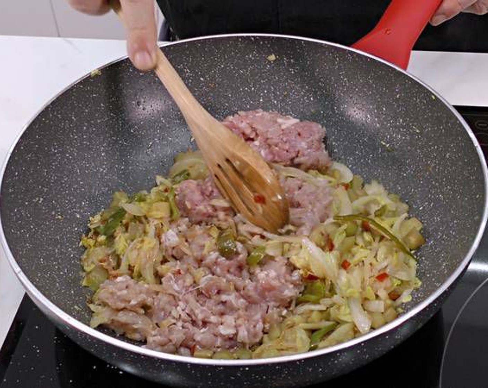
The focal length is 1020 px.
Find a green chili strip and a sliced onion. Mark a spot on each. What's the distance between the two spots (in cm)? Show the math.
Green chili strip: pixel (378, 229), depth ≈ 65.7 cm
Sliced onion: pixel (321, 261), depth ≈ 63.5 cm
Difference across the image ≈ 4.3 cm
Depth difference = 65.7 - 63.5 = 2.2 cm
Distance = √(difference across the image² + depth difference²) = √(4.3² + 2.2²) = 4.8 cm
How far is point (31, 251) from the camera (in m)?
0.630
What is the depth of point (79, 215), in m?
0.694
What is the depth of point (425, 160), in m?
0.693
